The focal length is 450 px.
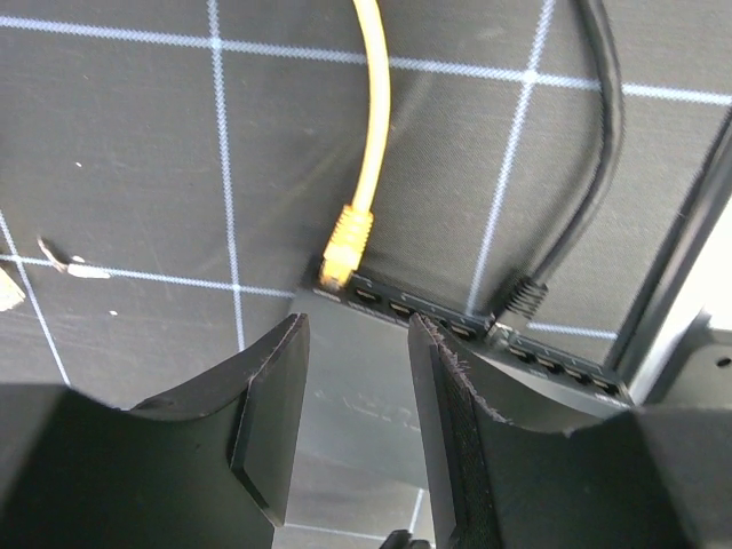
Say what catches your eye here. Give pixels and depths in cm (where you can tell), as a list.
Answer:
- black cable plug (524, 297)
- box (364, 395): 20.5 cm

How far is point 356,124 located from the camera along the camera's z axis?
16.4 centimetres

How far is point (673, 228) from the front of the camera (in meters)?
0.175

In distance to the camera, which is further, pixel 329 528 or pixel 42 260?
pixel 329 528

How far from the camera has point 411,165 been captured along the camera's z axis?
171 mm

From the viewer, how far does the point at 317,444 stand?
228 mm

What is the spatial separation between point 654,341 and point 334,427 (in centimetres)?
15.5

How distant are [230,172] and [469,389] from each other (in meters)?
0.135

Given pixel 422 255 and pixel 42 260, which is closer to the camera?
pixel 422 255

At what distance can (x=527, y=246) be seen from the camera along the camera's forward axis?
0.606 feet

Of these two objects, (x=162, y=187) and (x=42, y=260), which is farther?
(x=42, y=260)

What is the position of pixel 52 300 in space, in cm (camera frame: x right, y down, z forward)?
(-16.2, 1.3, 22.7)

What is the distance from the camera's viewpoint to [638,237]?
0.178 metres

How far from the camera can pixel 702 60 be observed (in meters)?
0.144

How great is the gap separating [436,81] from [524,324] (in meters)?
0.101

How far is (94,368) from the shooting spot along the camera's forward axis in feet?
0.828

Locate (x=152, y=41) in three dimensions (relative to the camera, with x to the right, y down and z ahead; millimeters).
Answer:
(-76, -82, 156)

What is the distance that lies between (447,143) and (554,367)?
0.370 ft
